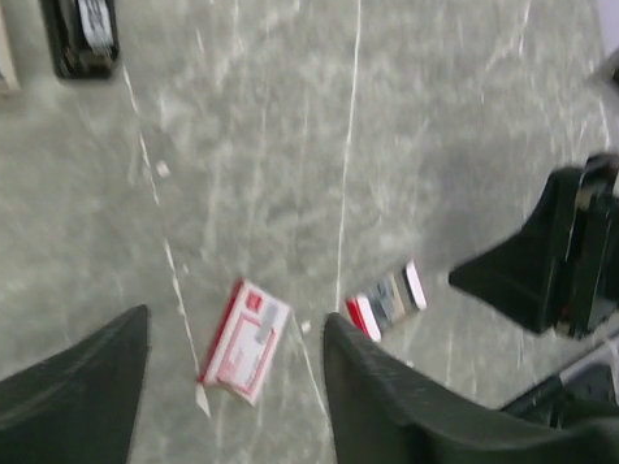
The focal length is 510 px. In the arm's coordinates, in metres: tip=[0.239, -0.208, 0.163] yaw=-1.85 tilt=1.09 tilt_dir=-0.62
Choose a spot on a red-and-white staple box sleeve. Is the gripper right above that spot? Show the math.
Red-and-white staple box sleeve: pixel (246, 358)
Spot straight below the gripper: (94, 316)
Gap right in the picture ≈ 0.089 m
Gap up in the picture ≈ -0.024 m
Picture right, in the arm's axes = (cos(yaw), sin(yaw)) = (cos(-1.85), sin(-1.85)) = (-0.276, -0.961)
Picture up, in the arm's axes = (-sin(yaw), cos(yaw)) = (0.961, -0.276)
Move = gap right × picture right + gap up × picture up = 0.089 × (-0.276, -0.961) + (-0.024) × (0.961, -0.276) = (-0.048, -0.079) m
New position = tip + move = (0.239, -0.208) + (-0.048, -0.079) = (0.191, -0.287) m
Distance to move = √((-0.048)² + (-0.079)²) = 0.092 m
Lined up (within 0.02 m)? 0.092 ≥ 0.02, so no
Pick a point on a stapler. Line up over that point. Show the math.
Stapler: pixel (76, 11)
Spot straight below the gripper: (94, 316)
Gap right in the picture ≈ -0.027 m
Gap up in the picture ≈ 0.148 m
Picture right, in the arm's axes = (cos(yaw), sin(yaw)) = (cos(-1.85), sin(-1.85)) = (-0.276, -0.961)
Picture up, in the arm's axes = (-sin(yaw), cos(yaw)) = (0.961, -0.276)
Move = gap right × picture right + gap up × picture up = -0.027 × (-0.276, -0.961) + 0.148 × (0.961, -0.276) = (0.150, -0.015) m
New position = tip + move = (0.239, -0.208) + (0.150, -0.015) = (0.389, -0.223) m
Distance to move = √(0.150² + (-0.015)²) = 0.151 m
Lined up before the move (within 0.02 m)? 0.151 ≥ 0.02, so no
